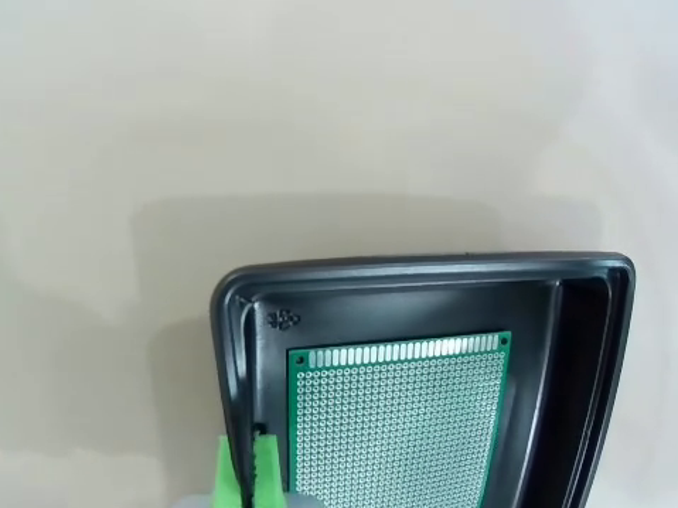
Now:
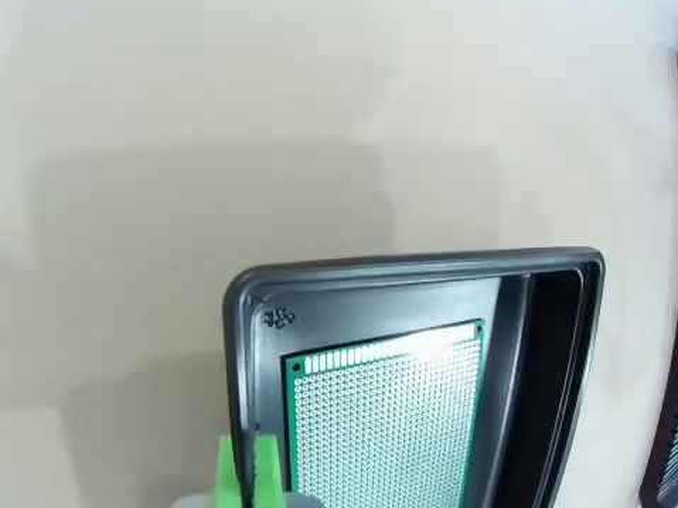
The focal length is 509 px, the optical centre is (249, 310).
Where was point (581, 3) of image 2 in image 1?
out of view
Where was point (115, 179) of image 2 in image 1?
out of view
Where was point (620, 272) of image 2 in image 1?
[661, 343]
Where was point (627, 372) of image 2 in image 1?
[663, 472]
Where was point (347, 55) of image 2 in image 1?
[92, 77]
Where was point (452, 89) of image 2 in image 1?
[295, 90]
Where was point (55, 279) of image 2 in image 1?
out of view
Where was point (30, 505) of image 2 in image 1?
out of view
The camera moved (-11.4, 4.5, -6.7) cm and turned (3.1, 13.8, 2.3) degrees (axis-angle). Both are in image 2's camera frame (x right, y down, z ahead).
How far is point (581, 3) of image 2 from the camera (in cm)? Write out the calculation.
In image 1: out of view, so can't triangulate
Depth ≈ 22.8 cm
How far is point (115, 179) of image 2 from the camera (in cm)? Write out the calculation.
In image 1: out of view, so can't triangulate
Depth ≈ 16.3 cm
